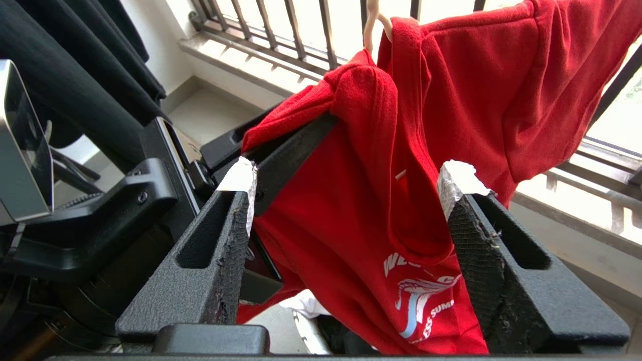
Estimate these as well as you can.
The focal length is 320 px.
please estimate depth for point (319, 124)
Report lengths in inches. I'd estimate 6.2 inches.
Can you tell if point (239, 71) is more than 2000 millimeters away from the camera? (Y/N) N
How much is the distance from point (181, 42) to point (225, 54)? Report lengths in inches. Estimated: 10.5 inches.
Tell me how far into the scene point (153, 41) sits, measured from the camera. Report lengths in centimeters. Roughly 136.0 centimeters from the viewpoint.
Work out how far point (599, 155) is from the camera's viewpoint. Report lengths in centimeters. Its depth is about 69.9 centimeters.
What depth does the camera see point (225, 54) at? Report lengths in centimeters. Point (225, 54) sits about 125.1 centimeters away.
